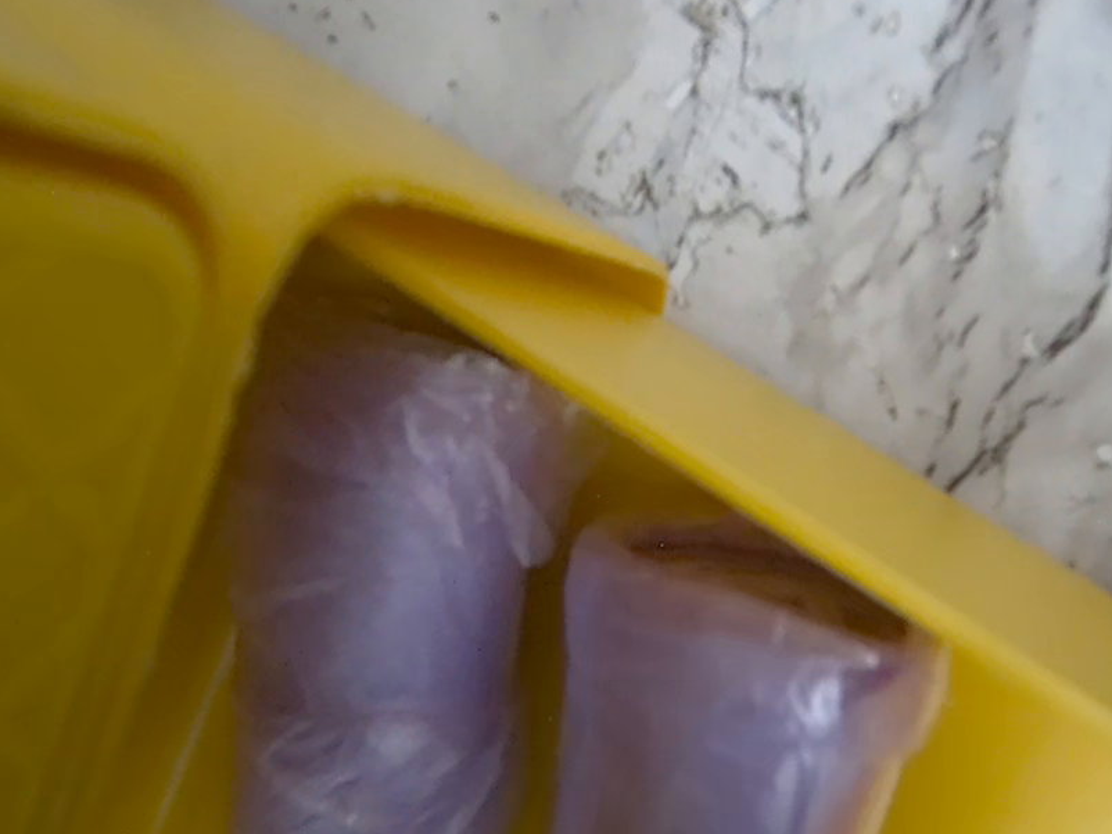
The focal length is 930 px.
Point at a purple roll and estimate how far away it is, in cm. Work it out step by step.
Location: (404, 465)
Edge pixels: (240, 771), (508, 819)
Span in the image = √((508 - 240)² + (819 - 771)²) = 272 px
Real span ≈ 2.9 cm
Distance from the camera = focal length · real span / span in the image = 930 · 2.9 / 272 = 9.9 cm
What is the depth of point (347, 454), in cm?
9.2
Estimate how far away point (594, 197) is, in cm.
12.4
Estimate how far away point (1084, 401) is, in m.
0.109
